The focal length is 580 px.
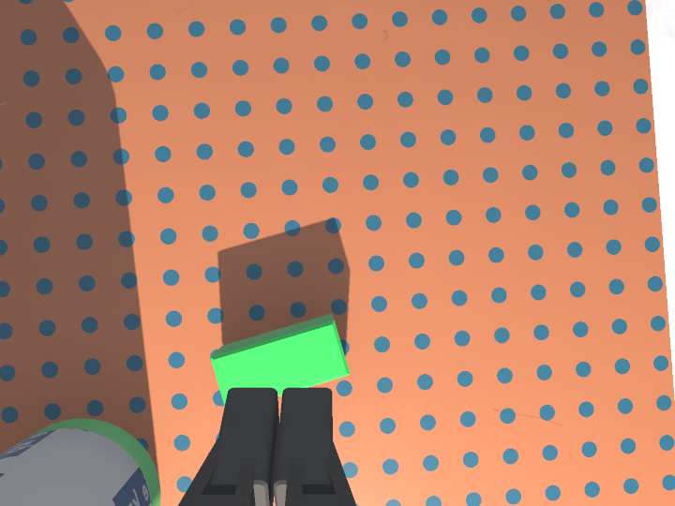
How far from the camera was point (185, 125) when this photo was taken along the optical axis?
0.836ft

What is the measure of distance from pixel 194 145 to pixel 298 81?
0.177 ft

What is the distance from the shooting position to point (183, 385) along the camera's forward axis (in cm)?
25.3

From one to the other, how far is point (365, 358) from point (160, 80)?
15.2cm

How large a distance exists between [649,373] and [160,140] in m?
0.24

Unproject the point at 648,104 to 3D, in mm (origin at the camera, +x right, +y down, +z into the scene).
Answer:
(142, -68, 265)

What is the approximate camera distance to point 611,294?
0.26 metres

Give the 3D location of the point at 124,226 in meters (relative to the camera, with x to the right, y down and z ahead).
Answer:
(-0.093, -0.012, 0.253)

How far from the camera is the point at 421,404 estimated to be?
10.17 inches

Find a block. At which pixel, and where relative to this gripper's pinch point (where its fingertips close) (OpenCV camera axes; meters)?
(282, 358), offset (-0.009, 0.007, 0.101)

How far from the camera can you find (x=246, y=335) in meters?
0.26

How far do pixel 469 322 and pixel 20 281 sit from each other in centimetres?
19.7

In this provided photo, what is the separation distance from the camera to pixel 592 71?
0.26 meters

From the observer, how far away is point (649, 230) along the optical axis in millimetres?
264

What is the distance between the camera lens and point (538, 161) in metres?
0.26
